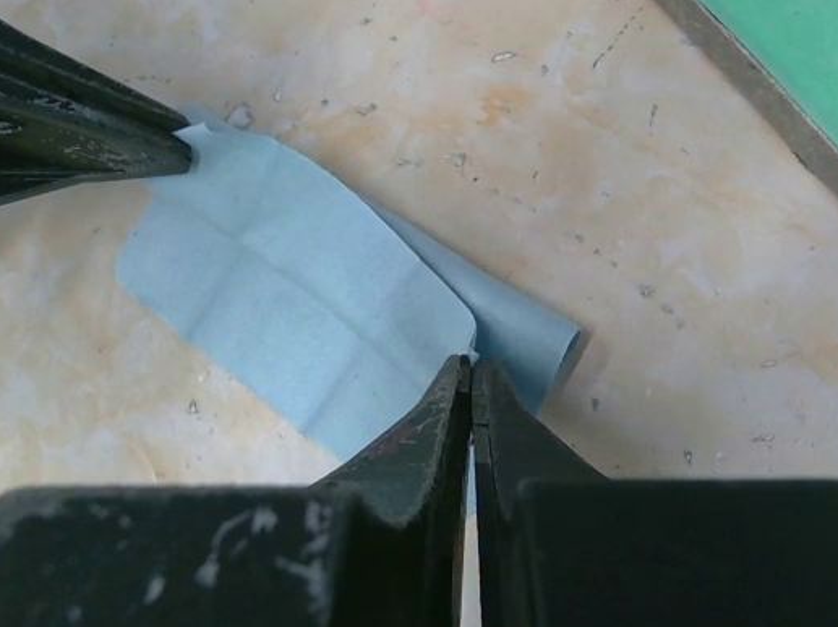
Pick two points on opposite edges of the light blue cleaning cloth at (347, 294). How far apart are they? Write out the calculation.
Physical span ≈ 6.4 cm
Opposite edges: (277, 408), (395, 217)
Span in pixels = √((395 - 277)² + (408 - 217)²) = 225 px
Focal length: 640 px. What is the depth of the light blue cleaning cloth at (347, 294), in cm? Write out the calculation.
Depth = focal length × physical span / span in pixels = 640 × 6.4 / 225 = 18.2 cm
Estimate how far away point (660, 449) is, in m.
0.153
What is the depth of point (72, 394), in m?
0.197
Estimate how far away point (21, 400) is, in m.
0.201
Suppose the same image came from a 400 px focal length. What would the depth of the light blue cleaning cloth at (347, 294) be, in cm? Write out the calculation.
Depth = focal length × physical span / span in pixels = 400 × 6.4 / 225 = 11.4 cm
